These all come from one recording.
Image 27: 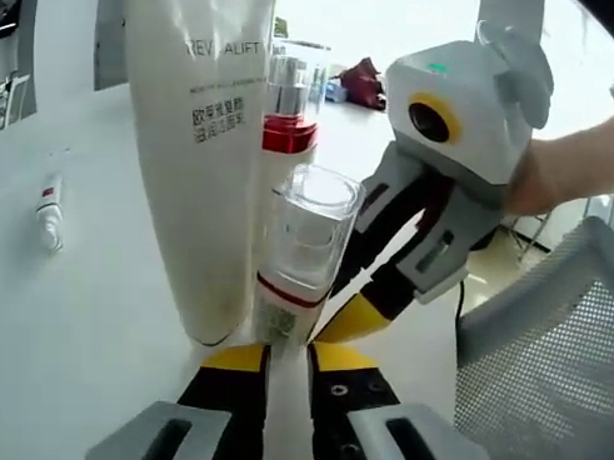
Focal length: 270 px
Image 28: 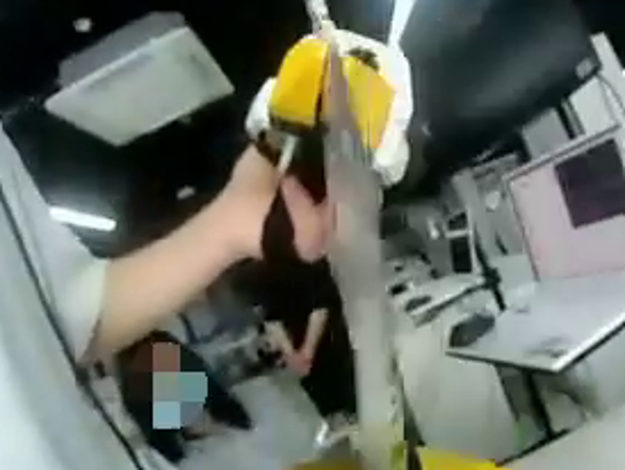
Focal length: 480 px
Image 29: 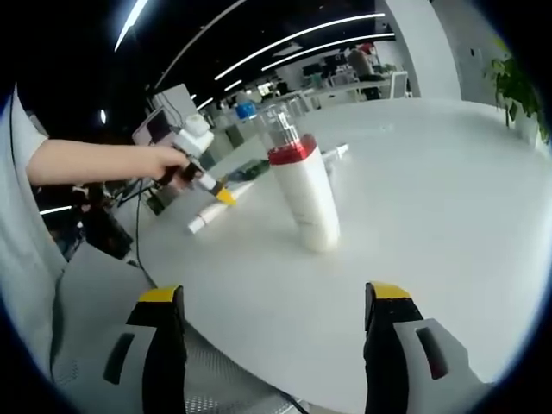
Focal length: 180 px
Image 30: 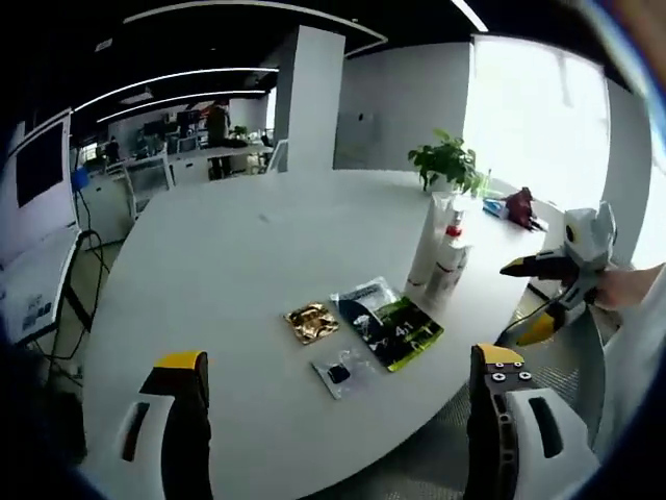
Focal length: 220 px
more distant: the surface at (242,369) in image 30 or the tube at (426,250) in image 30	the tube at (426,250) in image 30
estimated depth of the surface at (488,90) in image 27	0.078 m
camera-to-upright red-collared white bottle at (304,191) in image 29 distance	0.159 m
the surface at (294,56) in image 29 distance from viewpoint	4.348 m
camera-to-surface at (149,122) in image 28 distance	3.239 m
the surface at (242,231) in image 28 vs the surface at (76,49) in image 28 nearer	the surface at (242,231) in image 28
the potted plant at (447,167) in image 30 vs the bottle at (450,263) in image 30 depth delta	0.604 m
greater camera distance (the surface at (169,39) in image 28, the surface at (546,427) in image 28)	the surface at (169,39) in image 28
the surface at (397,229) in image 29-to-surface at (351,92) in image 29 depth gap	1.811 m
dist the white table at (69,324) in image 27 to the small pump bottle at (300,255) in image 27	0.180 m
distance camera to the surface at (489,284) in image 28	1.520 m
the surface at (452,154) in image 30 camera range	0.888 m
